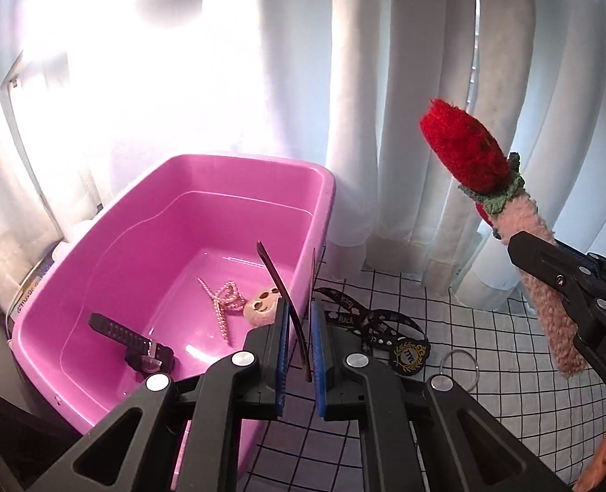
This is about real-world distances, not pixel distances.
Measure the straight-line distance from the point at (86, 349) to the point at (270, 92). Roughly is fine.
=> 0.38 meters
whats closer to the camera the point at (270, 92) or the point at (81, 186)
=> the point at (270, 92)
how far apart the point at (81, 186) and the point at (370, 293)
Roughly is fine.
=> 0.66 meters
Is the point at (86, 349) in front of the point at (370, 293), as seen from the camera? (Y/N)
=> Y
